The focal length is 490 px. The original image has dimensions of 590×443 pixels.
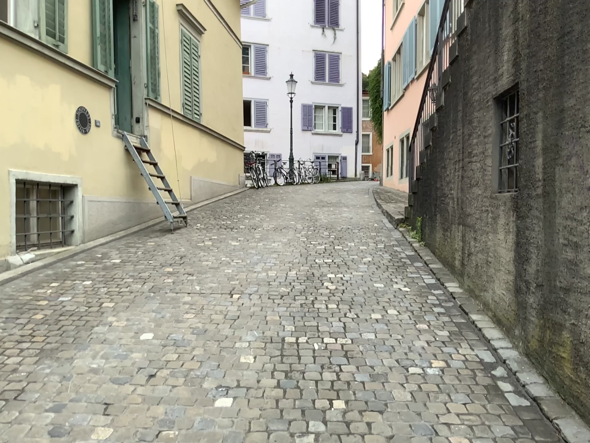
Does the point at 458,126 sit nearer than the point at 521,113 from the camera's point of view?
No

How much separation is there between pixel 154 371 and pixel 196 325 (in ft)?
2.38

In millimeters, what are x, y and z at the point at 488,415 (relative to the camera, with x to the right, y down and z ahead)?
(1017, 991, 2512)

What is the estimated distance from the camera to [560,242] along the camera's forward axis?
2629mm

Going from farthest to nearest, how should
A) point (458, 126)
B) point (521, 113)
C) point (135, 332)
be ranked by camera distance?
1. point (458, 126)
2. point (135, 332)
3. point (521, 113)

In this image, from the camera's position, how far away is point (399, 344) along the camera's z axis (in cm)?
334

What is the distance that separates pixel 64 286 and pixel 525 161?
3848 millimetres

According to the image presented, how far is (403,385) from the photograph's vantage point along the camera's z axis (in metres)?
2.80

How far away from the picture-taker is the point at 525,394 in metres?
2.68

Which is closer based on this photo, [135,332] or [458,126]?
[135,332]

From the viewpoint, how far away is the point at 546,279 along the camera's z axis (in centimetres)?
281

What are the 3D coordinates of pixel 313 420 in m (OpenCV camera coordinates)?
(0.12, 0.98, 2.43)

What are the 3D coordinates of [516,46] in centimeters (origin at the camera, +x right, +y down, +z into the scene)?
(151, -117, 327)

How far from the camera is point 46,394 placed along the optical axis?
2588 millimetres

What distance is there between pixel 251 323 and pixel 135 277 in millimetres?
1620

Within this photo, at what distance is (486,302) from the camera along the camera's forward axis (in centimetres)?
386

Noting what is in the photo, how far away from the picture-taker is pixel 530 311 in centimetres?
304

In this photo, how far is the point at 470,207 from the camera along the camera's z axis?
4254mm

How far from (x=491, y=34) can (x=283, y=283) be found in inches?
107

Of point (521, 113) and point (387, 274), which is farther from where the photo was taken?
point (387, 274)

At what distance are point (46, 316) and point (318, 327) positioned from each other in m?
2.04

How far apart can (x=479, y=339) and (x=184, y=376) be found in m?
2.01

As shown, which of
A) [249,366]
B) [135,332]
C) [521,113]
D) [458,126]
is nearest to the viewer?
[249,366]
